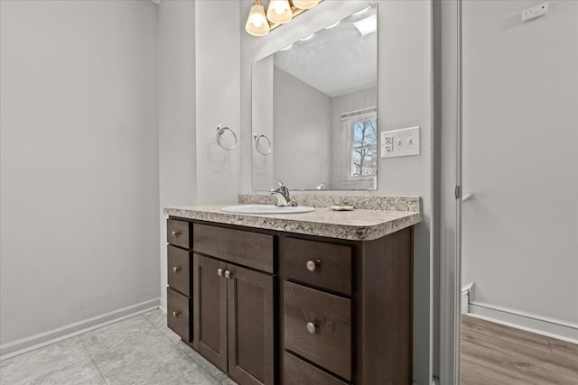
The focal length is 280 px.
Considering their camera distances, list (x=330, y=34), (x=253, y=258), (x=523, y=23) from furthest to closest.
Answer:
(x=523, y=23) → (x=330, y=34) → (x=253, y=258)

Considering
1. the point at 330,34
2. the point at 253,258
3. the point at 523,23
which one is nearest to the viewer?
the point at 253,258

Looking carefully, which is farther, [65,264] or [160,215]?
[160,215]

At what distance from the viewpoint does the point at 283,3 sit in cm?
171

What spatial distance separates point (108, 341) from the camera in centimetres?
175

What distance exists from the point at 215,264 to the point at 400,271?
81cm

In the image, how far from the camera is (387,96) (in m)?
1.34

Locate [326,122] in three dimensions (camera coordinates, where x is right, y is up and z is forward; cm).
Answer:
(21, 40, 159)

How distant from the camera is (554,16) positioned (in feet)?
5.72

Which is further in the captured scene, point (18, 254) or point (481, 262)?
point (481, 262)

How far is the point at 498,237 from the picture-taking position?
2.00 m

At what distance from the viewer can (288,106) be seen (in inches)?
71.5

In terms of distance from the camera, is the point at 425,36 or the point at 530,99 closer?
the point at 425,36

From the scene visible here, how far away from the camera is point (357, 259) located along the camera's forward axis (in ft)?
2.68

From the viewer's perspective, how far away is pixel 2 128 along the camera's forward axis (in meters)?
1.58

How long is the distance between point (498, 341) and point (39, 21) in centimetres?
340

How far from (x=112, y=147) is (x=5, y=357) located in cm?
136

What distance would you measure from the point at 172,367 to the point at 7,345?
97 cm

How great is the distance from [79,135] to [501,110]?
2879mm

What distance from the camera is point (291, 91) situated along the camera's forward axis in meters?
1.80

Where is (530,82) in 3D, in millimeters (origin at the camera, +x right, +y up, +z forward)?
(1583, 722, 1844)

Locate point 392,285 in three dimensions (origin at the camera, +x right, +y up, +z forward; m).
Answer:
(0.37, -0.33, 1.00)

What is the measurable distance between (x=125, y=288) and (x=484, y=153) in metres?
2.81
